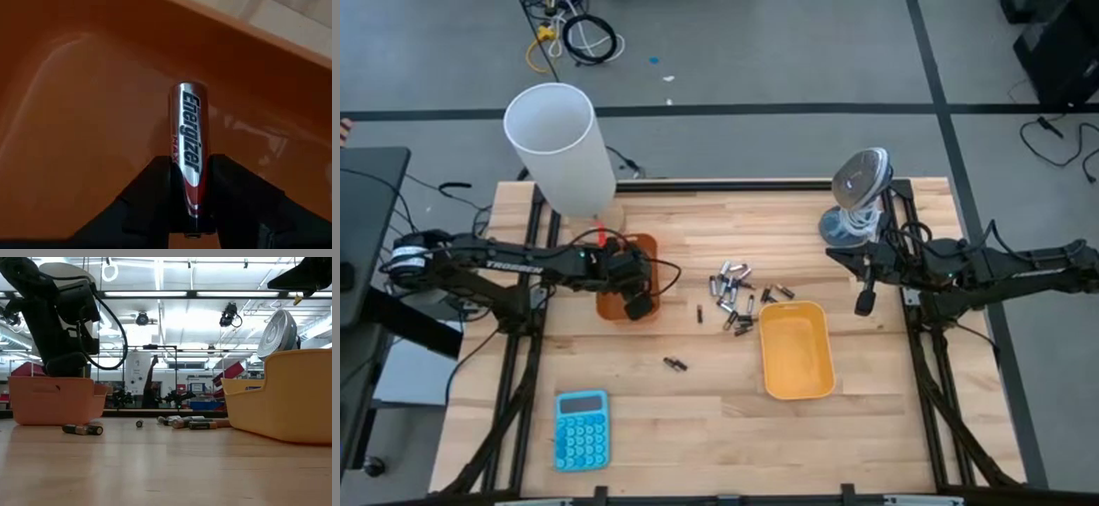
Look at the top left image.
Which is closest to the pincers, the orange tray @ (34, 82) or the silver-and-red battery @ (188, 122)?
silver-and-red battery

